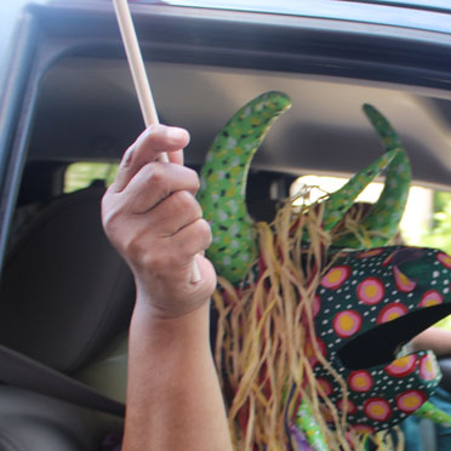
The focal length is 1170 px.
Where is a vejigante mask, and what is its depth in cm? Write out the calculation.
Position in the image: (348, 277)
Endpoints: (237, 114), (428, 405)
Apparent span = sqrt((428 - 237)^2 + (405 - 114)^2) = 348 px
Real span: about 31.5 cm
Distance from the camera = focal length * real span / apparent span = 1170 * 31.5 / 348 = 105.9 cm
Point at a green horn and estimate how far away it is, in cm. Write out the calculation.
Position in the image: (234, 184)
Endpoints: (222, 274), (256, 97)
Apparent span = sqrt((256 - 222)^2 + (274 - 97)^2) = 180 px
Real span: about 15.7 cm
Distance from the camera = focal length * real span / apparent span = 1170 * 15.7 / 180 = 102.0 cm
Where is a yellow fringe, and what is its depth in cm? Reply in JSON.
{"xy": [273, 403], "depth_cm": 103.2}
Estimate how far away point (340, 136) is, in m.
1.420
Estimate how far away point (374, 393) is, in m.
1.071
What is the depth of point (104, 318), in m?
1.089
